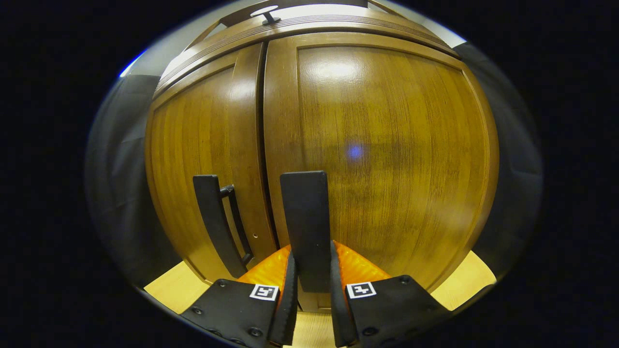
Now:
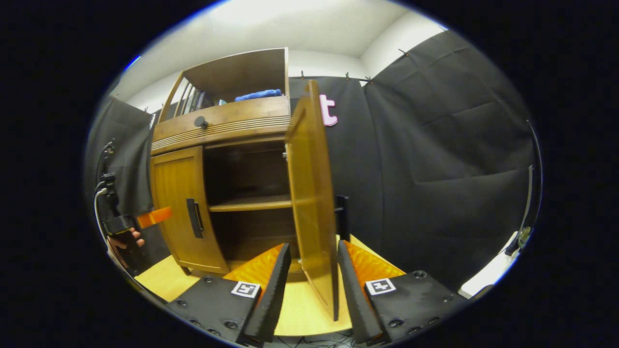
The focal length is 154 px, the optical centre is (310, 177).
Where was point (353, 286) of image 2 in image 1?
on the gripper
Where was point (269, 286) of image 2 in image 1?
on the gripper
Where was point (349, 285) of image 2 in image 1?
on the gripper
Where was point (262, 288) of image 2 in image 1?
on the gripper
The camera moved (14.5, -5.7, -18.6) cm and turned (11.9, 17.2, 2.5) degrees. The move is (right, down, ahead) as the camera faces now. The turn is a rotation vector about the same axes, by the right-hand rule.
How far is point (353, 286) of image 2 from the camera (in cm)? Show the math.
Match in image 1: it moves with the camera, so can't triangulate
Depth by eye: about 6.7 cm
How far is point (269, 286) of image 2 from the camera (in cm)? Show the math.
Match in image 1: it moves with the camera, so can't triangulate
Depth by eye: about 7.0 cm
